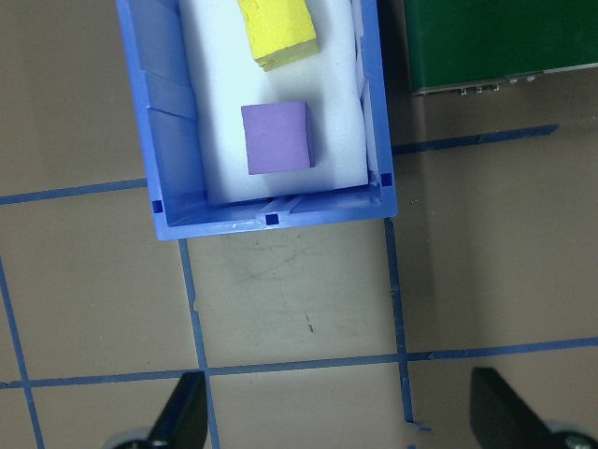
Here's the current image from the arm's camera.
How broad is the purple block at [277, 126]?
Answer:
About 5.9cm
